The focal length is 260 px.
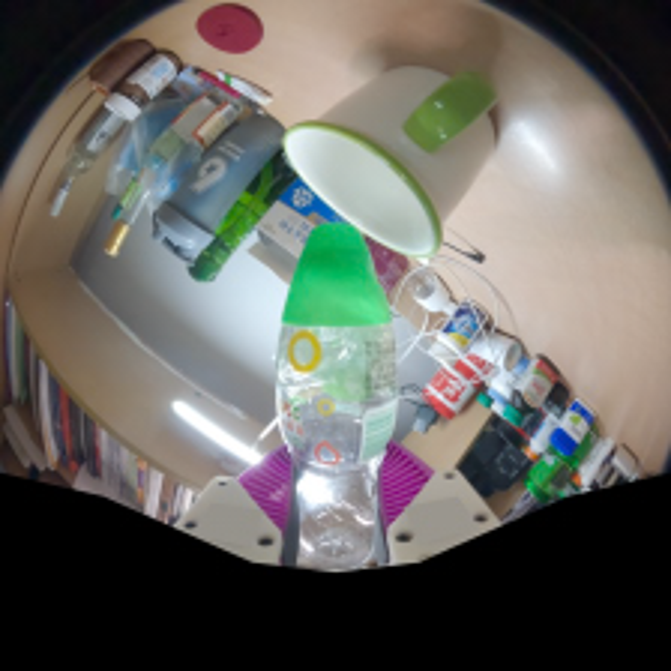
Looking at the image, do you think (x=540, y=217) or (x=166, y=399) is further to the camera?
(x=166, y=399)

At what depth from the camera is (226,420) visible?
1.500ft

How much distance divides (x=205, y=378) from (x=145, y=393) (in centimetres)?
27.5

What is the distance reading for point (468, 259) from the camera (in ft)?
0.908

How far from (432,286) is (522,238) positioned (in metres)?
0.245

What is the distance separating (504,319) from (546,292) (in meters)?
0.150

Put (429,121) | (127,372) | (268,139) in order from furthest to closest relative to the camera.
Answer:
(127,372) → (268,139) → (429,121)

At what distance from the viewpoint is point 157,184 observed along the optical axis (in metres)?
0.270

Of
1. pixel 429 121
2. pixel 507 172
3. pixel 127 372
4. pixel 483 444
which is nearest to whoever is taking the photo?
pixel 429 121

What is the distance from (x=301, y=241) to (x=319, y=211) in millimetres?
50

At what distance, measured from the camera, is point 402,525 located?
6.4 cm

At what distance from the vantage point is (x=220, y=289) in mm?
561

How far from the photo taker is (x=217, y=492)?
0.264ft

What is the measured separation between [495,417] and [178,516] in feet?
2.232

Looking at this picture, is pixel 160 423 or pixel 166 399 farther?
pixel 166 399

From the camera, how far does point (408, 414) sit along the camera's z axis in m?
0.735

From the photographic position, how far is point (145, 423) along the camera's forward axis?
0.287 meters

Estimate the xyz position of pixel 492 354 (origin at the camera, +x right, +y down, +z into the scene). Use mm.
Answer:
(246, 33, 357)

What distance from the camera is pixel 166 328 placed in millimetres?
554

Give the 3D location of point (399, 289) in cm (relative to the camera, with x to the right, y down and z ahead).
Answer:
(12.2, -8.6, 48.6)

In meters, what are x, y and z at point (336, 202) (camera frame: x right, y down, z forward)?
(0.001, -0.083, 0.151)

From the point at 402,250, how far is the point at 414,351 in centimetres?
55.6
